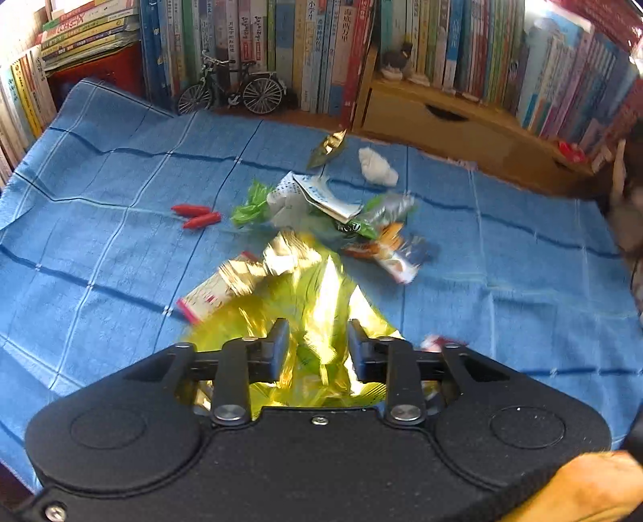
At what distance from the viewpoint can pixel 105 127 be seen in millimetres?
364

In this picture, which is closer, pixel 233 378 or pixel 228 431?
pixel 228 431

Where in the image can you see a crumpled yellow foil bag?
[322,297]

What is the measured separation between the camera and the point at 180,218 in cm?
30.9

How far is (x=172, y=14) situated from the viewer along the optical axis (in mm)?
293

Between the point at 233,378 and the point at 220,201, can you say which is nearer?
the point at 233,378

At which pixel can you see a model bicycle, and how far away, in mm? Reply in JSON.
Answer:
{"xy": [229, 90], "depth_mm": 414}

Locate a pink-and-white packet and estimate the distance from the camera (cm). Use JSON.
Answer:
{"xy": [209, 297], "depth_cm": 25.8}

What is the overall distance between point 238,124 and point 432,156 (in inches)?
11.62

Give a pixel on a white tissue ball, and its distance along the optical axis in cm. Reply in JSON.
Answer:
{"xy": [376, 167], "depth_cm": 35.7}

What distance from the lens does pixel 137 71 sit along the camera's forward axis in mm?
359

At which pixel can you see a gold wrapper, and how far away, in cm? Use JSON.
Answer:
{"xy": [328, 149], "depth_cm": 36.1}

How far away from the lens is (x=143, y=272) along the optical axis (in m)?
0.273

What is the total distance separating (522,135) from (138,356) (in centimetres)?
56.8

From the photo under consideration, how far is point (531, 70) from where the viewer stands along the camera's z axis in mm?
299

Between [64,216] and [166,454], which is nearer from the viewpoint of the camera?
[166,454]

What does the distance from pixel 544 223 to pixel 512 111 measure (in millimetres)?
193

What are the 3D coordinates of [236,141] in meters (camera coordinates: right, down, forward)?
(-0.116, -0.155, 0.387)

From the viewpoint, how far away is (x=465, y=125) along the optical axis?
0.379 metres

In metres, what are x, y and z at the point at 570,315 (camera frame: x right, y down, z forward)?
(0.327, 0.082, 0.283)

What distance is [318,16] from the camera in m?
0.317

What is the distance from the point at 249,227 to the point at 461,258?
0.780ft
